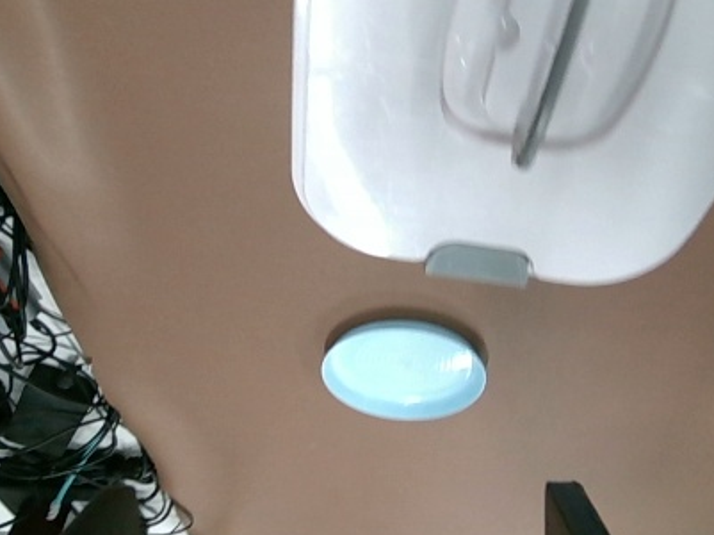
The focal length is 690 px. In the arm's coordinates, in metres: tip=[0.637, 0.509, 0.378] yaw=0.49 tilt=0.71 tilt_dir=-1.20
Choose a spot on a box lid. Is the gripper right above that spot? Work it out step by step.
Box lid: pixel (401, 29)
Going straight down, the gripper lands at: (407, 16)
Error right in the image: about -0.002 m
Error up in the image: about -0.007 m
Image right, in the arm's axes = (cos(yaw), sin(yaw)) = (cos(0.49), sin(0.49)) = (0.882, 0.471)
Image up, in the arm's axes = (-sin(yaw), cos(yaw)) = (-0.471, 0.882)
Move = error right * image right + error up * image up = -0.002 * (0.882, 0.471) + (-0.007) * (-0.471, 0.882) = (0.002, -0.007) m
Target = tip + move = (0.637, 0.509) + (0.002, -0.007) = (0.639, 0.502) m
Length of the move = sqrt(0.002^2 + (-0.007)^2) = 0.007 m
Lined up (within 0.02 m)? 0.007 < 0.02, so yes
